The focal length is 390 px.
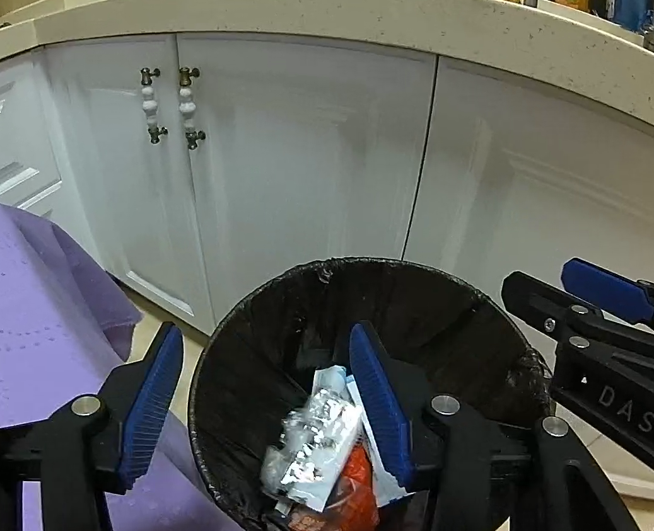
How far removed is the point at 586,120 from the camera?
0.283 metres

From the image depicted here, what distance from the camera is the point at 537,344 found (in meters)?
0.446

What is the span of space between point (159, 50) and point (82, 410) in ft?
1.732

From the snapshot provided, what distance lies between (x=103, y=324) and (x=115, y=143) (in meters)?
0.337

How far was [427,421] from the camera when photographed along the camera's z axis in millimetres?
80

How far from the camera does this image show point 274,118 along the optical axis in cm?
44.4

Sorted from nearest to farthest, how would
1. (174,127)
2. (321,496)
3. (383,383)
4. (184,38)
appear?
(383,383) → (321,496) → (184,38) → (174,127)

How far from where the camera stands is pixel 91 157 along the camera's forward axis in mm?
670

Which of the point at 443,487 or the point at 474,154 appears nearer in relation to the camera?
the point at 443,487

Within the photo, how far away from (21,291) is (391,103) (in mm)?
374

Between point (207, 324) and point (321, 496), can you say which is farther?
point (207, 324)

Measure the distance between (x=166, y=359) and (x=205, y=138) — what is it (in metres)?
0.477

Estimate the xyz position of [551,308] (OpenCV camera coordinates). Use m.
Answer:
(0.089, 0.018, 0.135)

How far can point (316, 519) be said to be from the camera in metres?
0.295

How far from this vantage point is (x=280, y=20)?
33.3 centimetres

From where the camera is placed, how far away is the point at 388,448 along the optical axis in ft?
0.267

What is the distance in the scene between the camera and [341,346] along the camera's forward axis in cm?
40.9

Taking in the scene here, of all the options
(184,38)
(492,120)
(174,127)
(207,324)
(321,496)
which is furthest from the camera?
(207,324)

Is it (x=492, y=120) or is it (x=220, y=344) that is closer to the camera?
(x=220, y=344)

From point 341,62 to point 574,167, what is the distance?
26.1 cm

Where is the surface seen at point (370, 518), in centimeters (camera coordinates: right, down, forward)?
(4.9, 23.6, 30.7)

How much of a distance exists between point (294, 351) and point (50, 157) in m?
0.712

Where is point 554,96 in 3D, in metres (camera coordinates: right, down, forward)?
(0.215, -0.146, 0.288)
